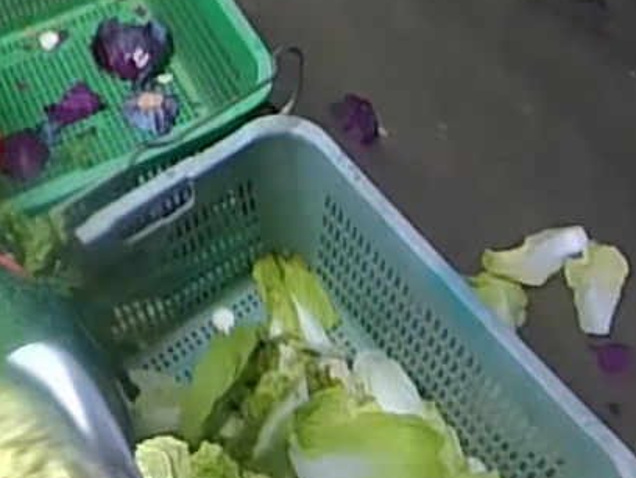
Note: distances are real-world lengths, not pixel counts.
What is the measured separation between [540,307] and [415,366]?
1.743 feet

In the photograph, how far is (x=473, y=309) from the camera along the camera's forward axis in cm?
96.9

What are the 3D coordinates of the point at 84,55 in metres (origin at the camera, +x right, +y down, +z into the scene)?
(-0.414, -0.327, 1.577)

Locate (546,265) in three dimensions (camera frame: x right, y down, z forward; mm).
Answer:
(392, 44, 1622)

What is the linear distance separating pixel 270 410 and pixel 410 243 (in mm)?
323

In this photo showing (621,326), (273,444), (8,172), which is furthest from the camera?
(621,326)

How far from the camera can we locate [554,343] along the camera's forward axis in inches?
63.27

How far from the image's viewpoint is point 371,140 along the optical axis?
1908mm

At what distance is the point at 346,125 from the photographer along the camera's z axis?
1.925 metres

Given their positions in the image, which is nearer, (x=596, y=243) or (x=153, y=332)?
(x=153, y=332)

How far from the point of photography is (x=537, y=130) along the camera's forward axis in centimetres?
183.9

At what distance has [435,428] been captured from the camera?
1155 millimetres

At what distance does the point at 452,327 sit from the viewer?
1029mm

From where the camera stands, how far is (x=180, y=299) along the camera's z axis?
4.085 feet

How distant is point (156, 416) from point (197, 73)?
1.915 feet

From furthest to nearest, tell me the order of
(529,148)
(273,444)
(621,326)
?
(529,148) → (621,326) → (273,444)

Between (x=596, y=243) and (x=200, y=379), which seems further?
(x=596, y=243)

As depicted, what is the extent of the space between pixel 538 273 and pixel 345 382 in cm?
56.1

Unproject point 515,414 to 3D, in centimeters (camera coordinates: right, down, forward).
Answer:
(21.3, 19.1, 102.5)

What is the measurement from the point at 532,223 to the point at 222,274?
77.1 cm

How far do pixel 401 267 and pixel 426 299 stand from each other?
4.7 centimetres

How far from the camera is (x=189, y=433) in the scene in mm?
1189
